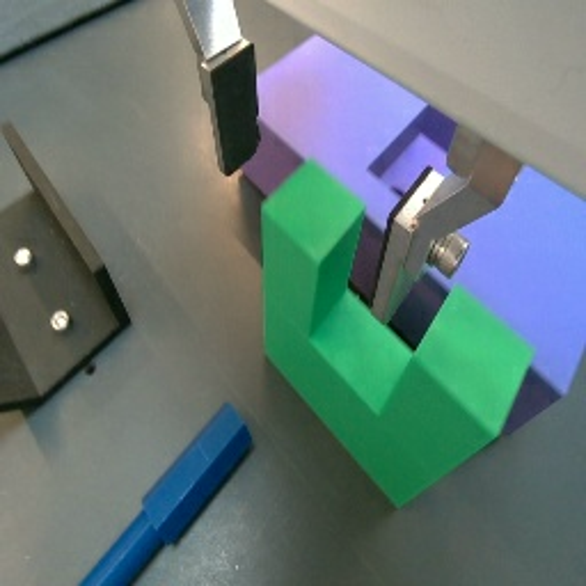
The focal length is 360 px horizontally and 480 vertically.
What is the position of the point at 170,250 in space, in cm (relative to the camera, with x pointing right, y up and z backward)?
(-8.2, 2.2, -25.2)

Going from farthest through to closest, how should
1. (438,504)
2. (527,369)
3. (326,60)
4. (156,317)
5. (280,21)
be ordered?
(280,21)
(326,60)
(156,317)
(438,504)
(527,369)

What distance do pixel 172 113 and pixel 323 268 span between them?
0.783 ft

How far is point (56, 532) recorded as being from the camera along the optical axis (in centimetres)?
17.7

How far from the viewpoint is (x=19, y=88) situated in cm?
31.9

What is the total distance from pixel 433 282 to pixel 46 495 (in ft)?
0.71

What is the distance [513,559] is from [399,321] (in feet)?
0.36

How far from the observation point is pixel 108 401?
0.20m

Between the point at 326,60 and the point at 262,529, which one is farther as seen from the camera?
the point at 326,60

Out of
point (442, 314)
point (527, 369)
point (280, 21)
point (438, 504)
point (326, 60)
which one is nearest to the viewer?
point (442, 314)

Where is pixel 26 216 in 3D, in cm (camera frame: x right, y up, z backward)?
(-18.4, 4.1, -25.0)

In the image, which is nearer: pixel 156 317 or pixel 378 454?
pixel 378 454

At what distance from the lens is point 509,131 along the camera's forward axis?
6.4 cm

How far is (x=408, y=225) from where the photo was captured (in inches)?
4.51

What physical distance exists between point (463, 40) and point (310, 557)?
17.7 centimetres

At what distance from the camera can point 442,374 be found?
11.3 cm

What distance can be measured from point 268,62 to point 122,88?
13.9cm

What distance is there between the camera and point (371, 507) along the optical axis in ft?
0.62

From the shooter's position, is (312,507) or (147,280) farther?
(147,280)

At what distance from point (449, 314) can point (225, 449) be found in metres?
0.12

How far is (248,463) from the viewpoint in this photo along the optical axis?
0.20 metres

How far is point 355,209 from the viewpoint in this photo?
139 millimetres

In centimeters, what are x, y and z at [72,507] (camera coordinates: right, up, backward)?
(-11.0, -8.3, -18.2)
